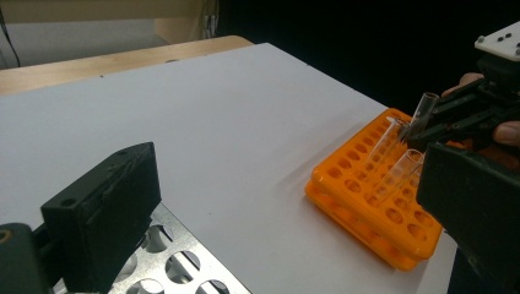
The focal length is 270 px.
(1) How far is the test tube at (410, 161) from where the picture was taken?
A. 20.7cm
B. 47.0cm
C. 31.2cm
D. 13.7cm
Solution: A
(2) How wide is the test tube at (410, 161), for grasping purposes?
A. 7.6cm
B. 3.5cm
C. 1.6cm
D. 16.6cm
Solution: C
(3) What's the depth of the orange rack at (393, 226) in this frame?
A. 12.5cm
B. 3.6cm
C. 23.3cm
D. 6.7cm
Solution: C
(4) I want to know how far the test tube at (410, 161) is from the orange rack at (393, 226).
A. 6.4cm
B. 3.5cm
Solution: A
